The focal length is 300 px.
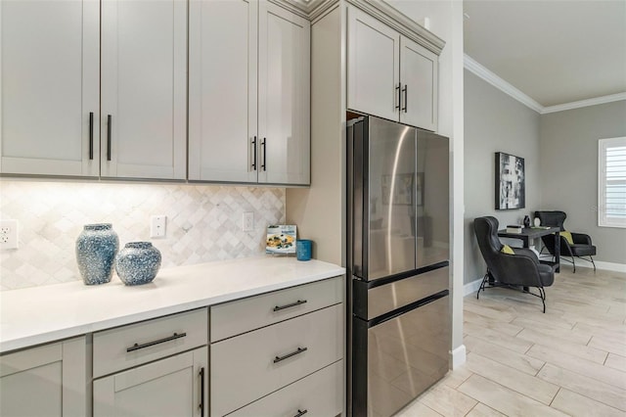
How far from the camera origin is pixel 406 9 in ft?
8.41

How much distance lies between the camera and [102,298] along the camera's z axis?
1210 millimetres

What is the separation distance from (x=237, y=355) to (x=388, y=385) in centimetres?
99

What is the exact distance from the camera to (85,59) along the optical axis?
1.22m

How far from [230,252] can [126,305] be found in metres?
0.83

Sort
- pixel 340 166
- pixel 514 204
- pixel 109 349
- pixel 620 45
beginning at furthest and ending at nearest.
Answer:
pixel 514 204 > pixel 620 45 > pixel 340 166 > pixel 109 349

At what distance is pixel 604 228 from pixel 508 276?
11.2 ft

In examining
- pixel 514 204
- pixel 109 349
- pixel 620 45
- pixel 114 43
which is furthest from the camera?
pixel 514 204

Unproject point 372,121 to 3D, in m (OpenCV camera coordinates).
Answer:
(0.32, -0.47, 1.61)

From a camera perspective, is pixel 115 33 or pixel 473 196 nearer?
pixel 115 33

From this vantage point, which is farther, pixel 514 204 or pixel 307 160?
pixel 514 204

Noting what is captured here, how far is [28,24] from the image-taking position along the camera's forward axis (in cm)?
112

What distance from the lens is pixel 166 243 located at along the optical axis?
169 cm

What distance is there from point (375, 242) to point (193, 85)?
1236 mm

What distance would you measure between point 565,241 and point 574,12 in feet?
11.7

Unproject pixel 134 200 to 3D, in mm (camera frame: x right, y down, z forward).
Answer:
(-948, -44, 1592)

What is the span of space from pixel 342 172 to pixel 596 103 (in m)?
6.66

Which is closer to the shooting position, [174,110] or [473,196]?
[174,110]

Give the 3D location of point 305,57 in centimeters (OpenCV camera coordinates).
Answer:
(-5, -96, 190)

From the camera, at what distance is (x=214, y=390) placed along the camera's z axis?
4.05 ft

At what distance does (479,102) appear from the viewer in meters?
4.41

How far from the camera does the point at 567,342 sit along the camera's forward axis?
9.21 ft

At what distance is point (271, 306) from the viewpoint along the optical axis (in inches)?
55.3
